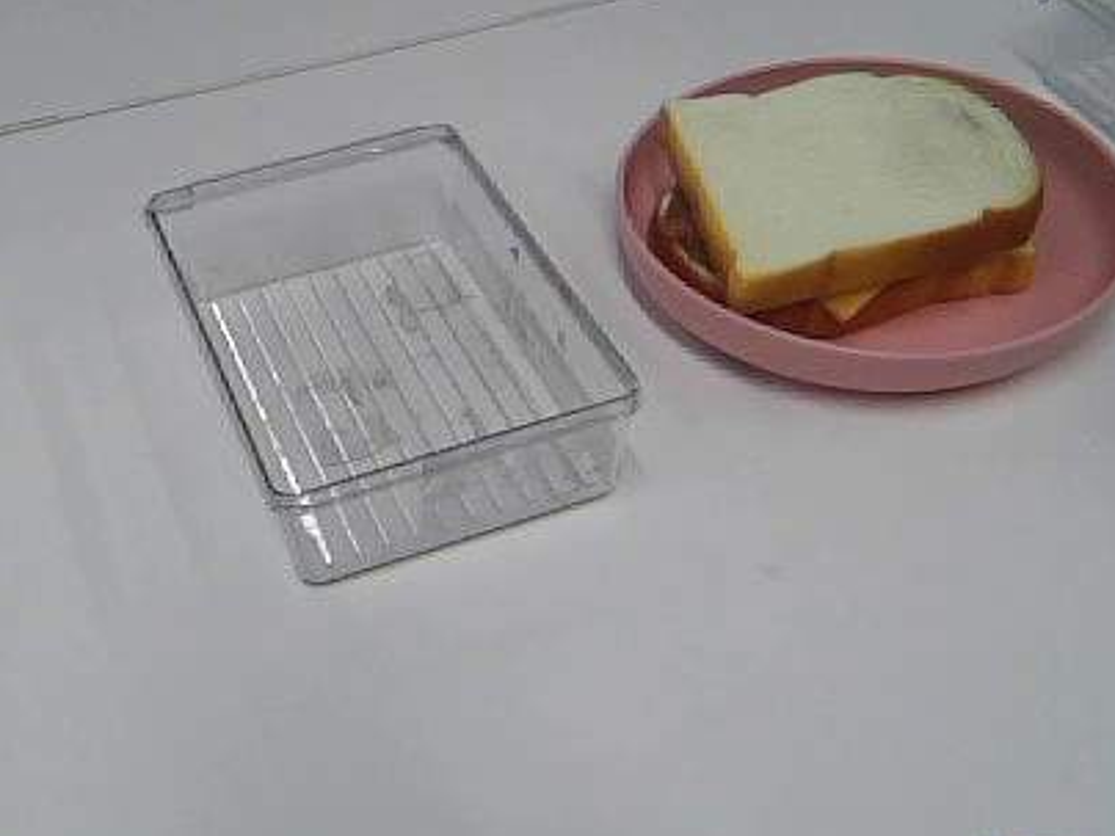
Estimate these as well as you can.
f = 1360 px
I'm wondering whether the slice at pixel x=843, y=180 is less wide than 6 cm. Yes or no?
no

